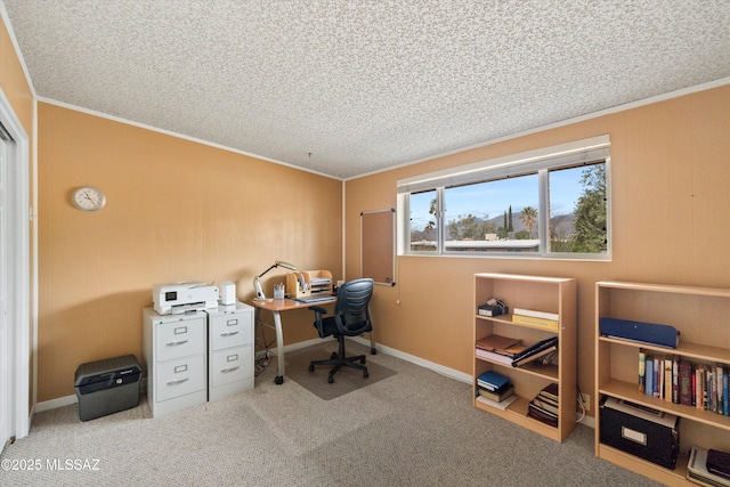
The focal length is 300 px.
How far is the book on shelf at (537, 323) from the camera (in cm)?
237.4
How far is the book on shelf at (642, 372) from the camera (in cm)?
202.3
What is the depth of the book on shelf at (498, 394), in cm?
264.5
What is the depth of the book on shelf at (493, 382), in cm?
267.2
